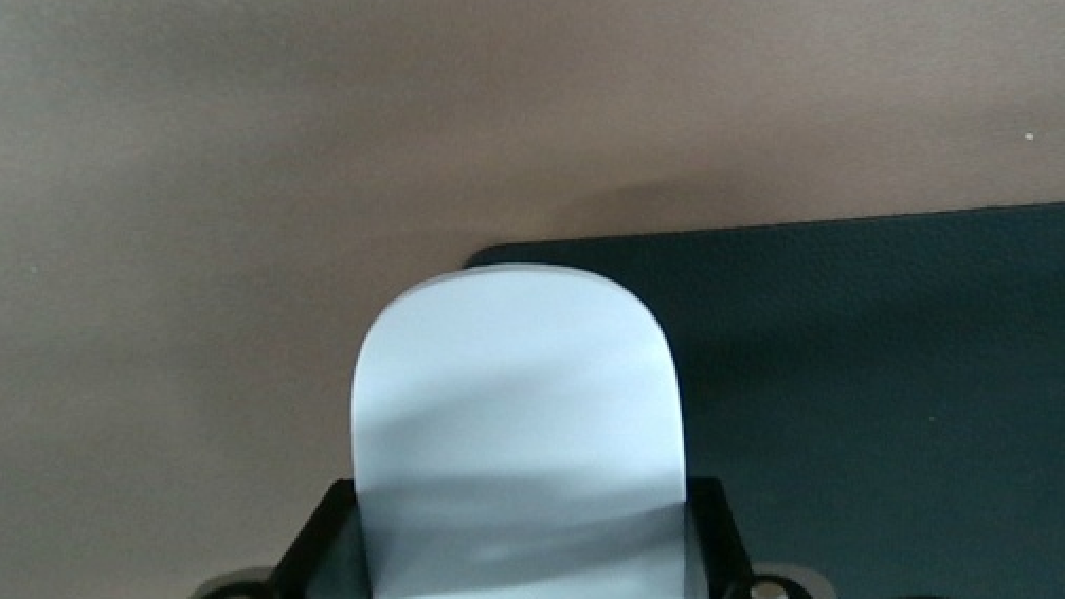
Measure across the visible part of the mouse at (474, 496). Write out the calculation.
Physical size ≈ 5.9 cm
Opposite edges: (359, 509), (685, 473)
Size in pixels = √((685 − 359)² + (509 − 473)²) = 328 px
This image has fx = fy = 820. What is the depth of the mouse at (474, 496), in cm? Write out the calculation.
Depth = focal length × physical size / size in pixels = 820 × 5.9 / 328 = 14.8 cm
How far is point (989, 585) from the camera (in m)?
0.214
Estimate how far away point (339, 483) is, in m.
0.155
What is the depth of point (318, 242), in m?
0.182
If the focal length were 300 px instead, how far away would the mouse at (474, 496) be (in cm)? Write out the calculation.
Depth = focal length × physical size / size in pixels = 300 × 5.9 / 328 = 5.4 cm
